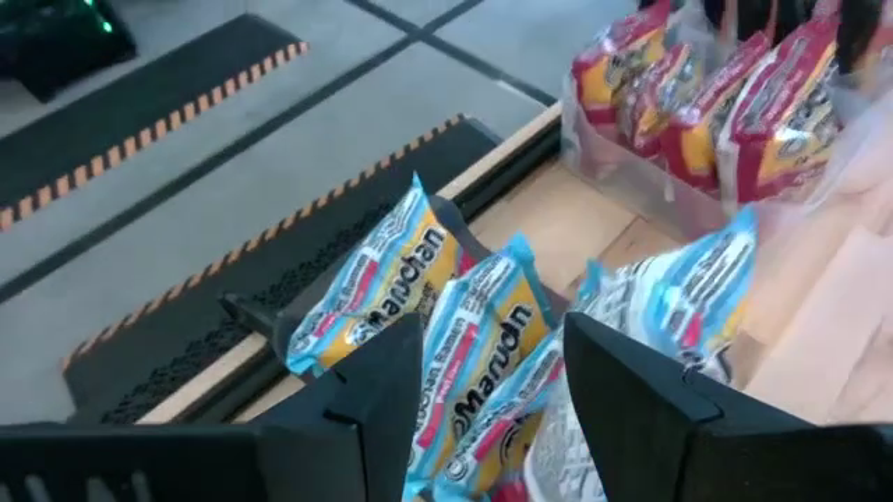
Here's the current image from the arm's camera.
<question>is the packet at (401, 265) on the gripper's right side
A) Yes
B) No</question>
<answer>B) No</answer>
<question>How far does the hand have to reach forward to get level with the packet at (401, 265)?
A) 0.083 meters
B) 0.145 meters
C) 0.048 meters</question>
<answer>B) 0.145 meters</answer>
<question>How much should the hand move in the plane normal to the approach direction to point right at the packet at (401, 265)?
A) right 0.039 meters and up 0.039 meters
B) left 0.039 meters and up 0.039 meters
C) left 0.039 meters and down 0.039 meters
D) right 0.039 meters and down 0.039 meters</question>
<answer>C) left 0.039 meters and down 0.039 meters</answer>
